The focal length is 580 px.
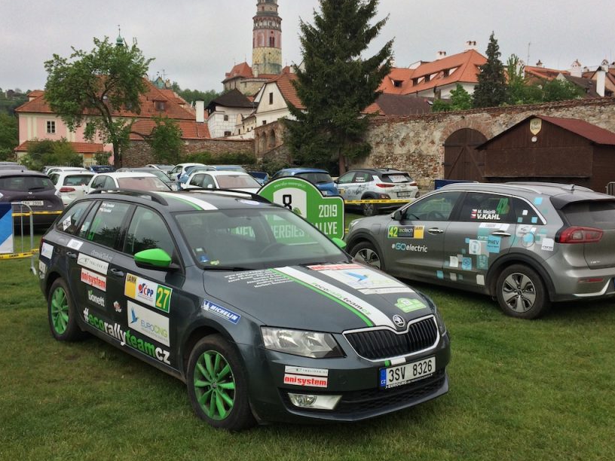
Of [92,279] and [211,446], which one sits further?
[92,279]

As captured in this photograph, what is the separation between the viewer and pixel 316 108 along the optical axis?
3265 cm

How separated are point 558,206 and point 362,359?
4.18 meters

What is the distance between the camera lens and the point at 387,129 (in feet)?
100

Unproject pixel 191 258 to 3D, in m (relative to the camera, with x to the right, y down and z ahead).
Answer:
(-0.89, 0.22, 4.48)

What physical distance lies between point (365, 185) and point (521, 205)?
13.0 meters

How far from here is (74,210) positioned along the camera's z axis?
6.29m

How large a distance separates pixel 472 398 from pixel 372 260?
15.0 ft

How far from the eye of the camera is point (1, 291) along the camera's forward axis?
8.30m

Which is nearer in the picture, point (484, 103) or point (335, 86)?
point (335, 86)

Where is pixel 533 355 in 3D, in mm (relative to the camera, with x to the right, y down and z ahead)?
(2178, 1198, 5615)

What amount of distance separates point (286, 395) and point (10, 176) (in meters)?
13.3

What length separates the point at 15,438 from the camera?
3889 millimetres

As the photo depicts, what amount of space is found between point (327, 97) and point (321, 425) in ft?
97.1

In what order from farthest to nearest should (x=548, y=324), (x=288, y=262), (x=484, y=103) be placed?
(x=484, y=103)
(x=548, y=324)
(x=288, y=262)

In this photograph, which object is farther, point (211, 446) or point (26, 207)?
point (26, 207)

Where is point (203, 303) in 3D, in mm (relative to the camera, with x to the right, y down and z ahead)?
(-726, 511, 4081)

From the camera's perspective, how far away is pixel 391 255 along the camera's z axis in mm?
8550

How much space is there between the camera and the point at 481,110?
2550 cm

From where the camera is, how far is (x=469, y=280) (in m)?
7.49

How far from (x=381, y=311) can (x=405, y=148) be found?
2634cm

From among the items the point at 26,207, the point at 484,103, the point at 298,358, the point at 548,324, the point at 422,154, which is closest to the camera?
the point at 298,358

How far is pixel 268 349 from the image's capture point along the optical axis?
12.0 ft
